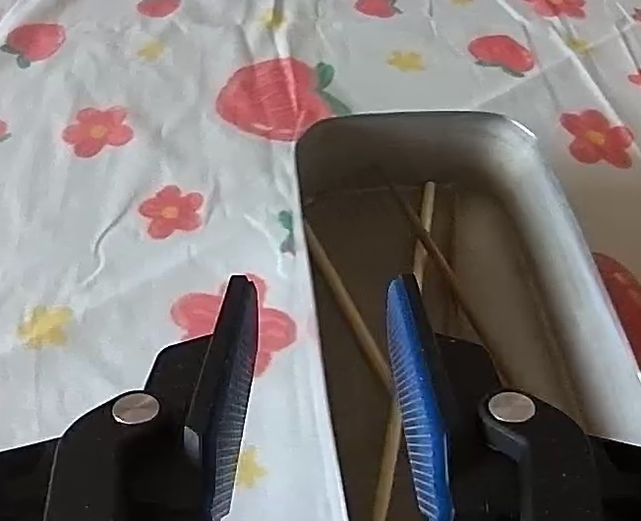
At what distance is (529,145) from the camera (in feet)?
0.934

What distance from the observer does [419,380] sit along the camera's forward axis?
9.7cm

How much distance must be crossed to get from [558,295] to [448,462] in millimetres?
214

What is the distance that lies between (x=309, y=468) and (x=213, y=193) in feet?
0.509

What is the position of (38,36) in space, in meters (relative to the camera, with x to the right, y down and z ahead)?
(-0.212, -0.158, 0.393)

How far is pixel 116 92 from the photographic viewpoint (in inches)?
14.25

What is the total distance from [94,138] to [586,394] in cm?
30.0

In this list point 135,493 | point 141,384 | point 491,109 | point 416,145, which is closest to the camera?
point 135,493

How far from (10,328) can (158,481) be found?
0.225 meters

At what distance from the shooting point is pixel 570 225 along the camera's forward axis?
0.253 m

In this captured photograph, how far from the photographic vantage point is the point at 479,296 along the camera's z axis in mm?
292

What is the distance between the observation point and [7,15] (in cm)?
40.9

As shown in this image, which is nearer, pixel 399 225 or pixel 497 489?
pixel 497 489

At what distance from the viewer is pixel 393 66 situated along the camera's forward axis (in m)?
0.394

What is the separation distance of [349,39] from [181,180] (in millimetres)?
171

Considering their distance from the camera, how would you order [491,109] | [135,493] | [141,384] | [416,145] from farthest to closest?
[491,109] > [416,145] > [141,384] > [135,493]

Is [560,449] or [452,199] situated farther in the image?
[452,199]

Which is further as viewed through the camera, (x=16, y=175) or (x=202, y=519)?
(x=16, y=175)

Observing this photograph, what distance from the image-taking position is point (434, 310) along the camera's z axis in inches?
11.24

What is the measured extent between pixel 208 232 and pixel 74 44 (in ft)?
0.660

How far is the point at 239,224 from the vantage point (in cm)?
31.0

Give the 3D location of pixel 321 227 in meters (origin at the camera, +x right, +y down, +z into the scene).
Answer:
(0.001, -0.017, 0.309)

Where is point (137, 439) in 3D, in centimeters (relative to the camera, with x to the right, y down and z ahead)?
(-2.5, 2.6, 8.0)
